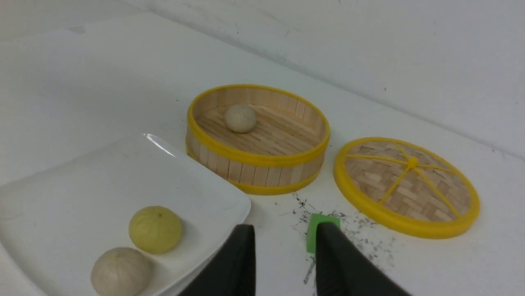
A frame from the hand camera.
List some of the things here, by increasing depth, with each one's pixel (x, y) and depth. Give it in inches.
1. beige round bun: [122, 271], 13.4 in
2. white tray: [55, 223], 16.7 in
3. woven bamboo steamer lid: [407, 188], 21.1 in
4. bamboo steamer basket: [284, 152], 22.4 in
5. beige round bun: [239, 118], 22.8 in

